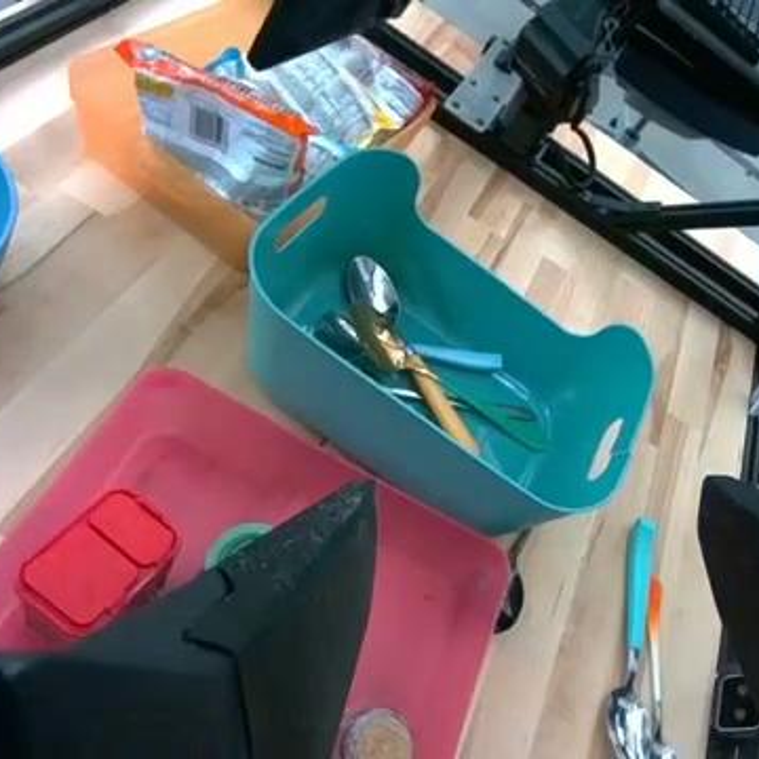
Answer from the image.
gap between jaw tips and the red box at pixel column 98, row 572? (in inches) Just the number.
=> 11.4
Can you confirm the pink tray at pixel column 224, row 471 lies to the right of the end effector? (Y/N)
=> N
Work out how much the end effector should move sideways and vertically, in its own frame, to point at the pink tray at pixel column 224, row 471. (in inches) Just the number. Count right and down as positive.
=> [-7.1, 5.9]
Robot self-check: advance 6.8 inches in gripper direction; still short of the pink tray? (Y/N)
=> Y
